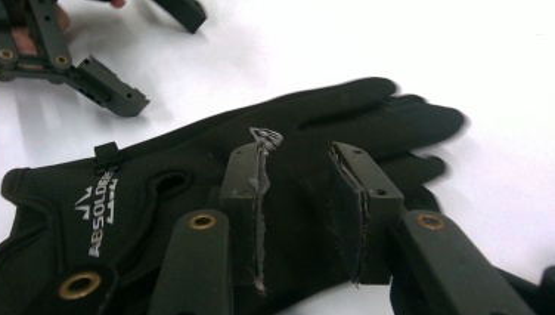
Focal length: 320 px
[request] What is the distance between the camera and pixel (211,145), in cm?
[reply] About 15.7 centimetres from the camera.
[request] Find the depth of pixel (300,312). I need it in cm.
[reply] That's 14.0 centimetres.
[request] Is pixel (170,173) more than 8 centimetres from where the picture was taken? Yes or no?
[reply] yes
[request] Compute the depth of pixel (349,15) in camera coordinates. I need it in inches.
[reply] 10.2 inches or so.
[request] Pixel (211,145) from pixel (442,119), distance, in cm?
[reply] Around 12.7 centimetres.
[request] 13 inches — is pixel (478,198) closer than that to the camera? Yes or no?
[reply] yes
